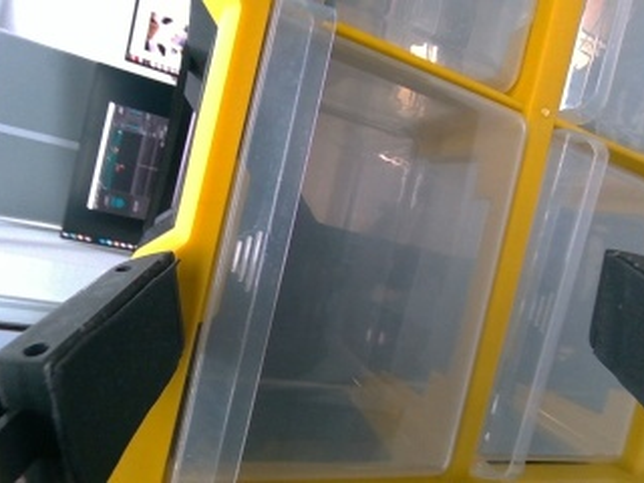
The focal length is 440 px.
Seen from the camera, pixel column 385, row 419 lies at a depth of 12.9 centimeters.
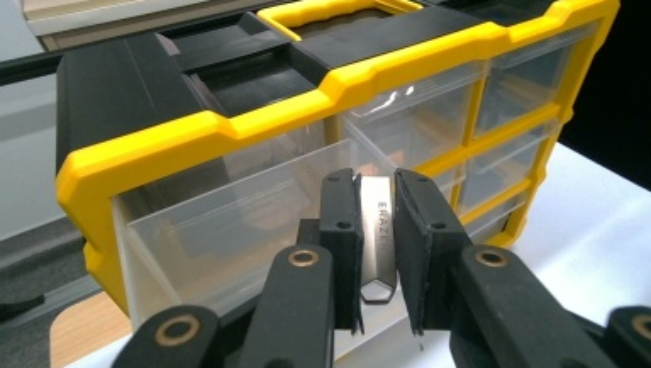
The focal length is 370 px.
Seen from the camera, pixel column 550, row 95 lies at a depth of 33.2 centimeters.
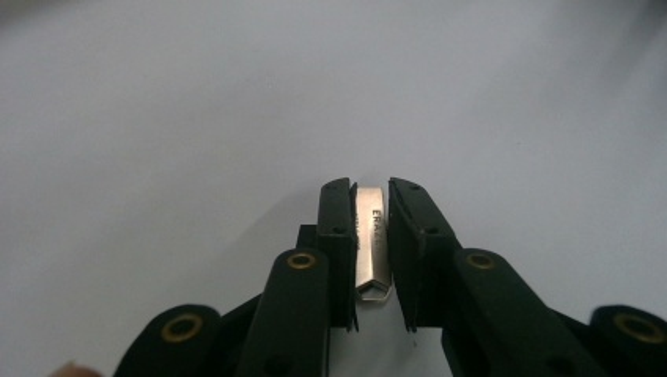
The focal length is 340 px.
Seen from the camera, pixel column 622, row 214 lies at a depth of 12.3 centimeters.
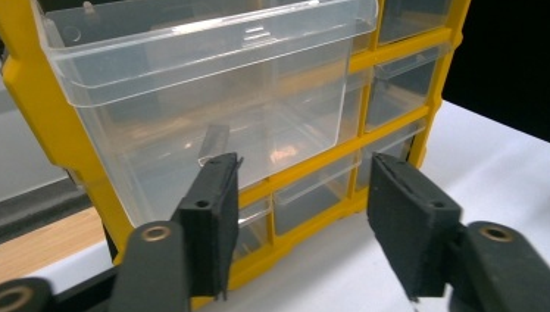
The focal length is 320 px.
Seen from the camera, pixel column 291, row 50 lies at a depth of 11.2 centimeters.
